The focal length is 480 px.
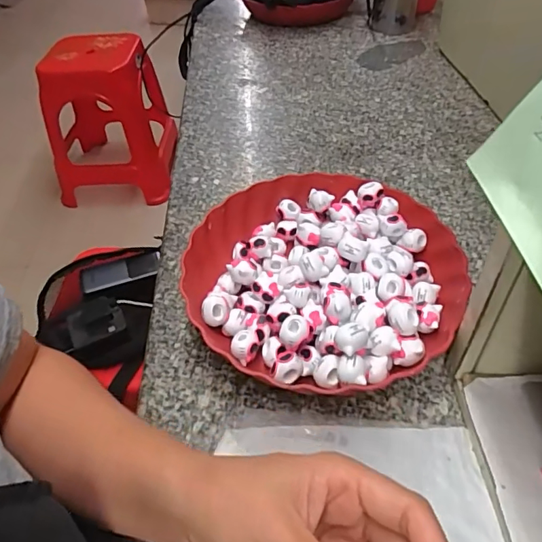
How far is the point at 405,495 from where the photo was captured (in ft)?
0.681

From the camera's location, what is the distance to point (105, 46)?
5.313 feet

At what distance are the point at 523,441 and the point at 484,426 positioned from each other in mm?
24

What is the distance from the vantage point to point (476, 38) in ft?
3.746

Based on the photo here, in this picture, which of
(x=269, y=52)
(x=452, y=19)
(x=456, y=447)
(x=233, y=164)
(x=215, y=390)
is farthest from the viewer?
(x=452, y=19)

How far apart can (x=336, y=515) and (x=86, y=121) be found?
2.172m

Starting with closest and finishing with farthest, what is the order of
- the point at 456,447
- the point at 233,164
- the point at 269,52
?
the point at 456,447 < the point at 233,164 < the point at 269,52

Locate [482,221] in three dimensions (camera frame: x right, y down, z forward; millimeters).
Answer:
(228, -57, 519)

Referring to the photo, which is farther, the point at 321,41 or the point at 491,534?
the point at 321,41

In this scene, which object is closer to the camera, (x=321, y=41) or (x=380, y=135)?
(x=380, y=135)

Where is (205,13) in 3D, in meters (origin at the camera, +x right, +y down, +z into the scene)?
(-0.150, -0.591, 1.028)

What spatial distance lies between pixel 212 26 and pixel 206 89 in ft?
1.027

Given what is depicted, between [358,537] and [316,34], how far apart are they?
89.7 cm

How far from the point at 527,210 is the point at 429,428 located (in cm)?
21.8

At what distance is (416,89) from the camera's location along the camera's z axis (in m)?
0.725

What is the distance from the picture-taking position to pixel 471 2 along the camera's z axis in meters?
1.010

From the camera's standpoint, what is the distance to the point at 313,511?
0.215 m

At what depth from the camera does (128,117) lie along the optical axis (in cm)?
177.3

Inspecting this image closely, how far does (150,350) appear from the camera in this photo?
430 mm

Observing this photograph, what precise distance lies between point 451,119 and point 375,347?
433 mm

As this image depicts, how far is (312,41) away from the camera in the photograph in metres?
0.875

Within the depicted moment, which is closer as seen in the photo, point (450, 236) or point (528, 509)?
point (528, 509)

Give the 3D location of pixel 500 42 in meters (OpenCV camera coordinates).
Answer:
(0.557, -0.560, 1.115)
